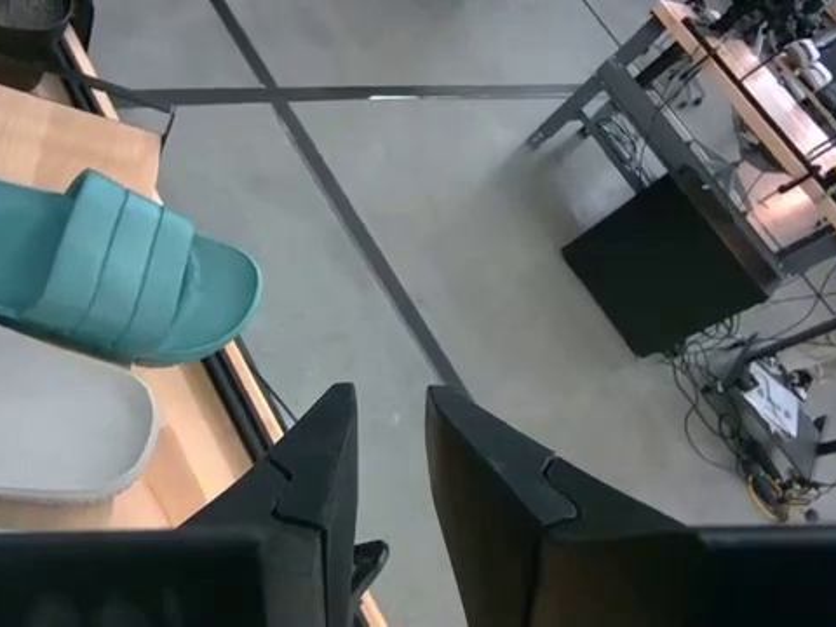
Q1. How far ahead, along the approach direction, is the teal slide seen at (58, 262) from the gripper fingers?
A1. about 20 cm

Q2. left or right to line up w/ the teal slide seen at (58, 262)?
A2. left

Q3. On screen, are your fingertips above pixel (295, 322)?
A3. no

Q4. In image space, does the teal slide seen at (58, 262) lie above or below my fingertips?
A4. above

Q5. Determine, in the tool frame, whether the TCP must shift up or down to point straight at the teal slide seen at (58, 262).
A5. down

